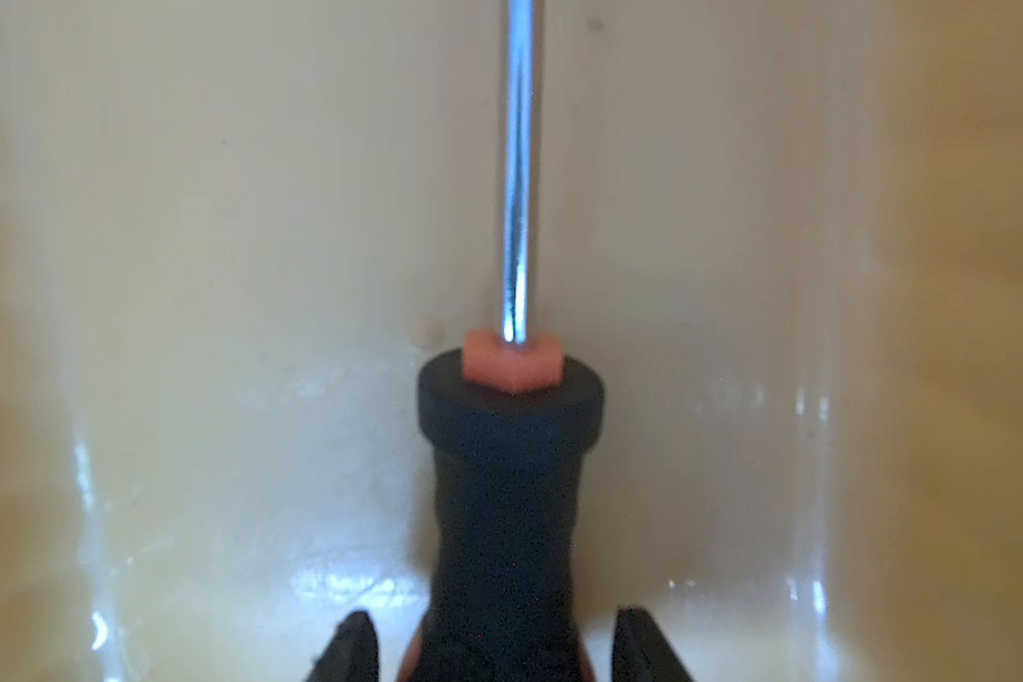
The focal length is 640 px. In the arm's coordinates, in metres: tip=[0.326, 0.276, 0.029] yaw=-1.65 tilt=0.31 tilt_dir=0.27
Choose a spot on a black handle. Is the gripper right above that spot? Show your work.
Black handle: pixel (504, 517)
Spot straight below the gripper: (503, 628)
Error right in the picture ~ 0.000 m
Error up in the picture ~ 0.021 m
Picture right, in the arm's axes = (cos(yaw), sin(yaw)) = (cos(-1.65), sin(-1.65)) = (-0.079, -0.997)
Picture up, in the arm's axes = (-sin(yaw), cos(yaw)) = (0.997, -0.079)
Move = error right * picture right + error up * picture up = 0.000 * (-0.079, -0.997) + 0.021 * (0.997, -0.079) = (0.021, -0.002) m
Target = tip + move = (0.326, 0.276) + (0.021, -0.002) = (0.347, 0.274) m
Distance to move = sqrt(0.021**2 + (-0.002)**2) = 0.021 m
Lined up (within 0.02 m)? 0.021 >= 0.02, so no
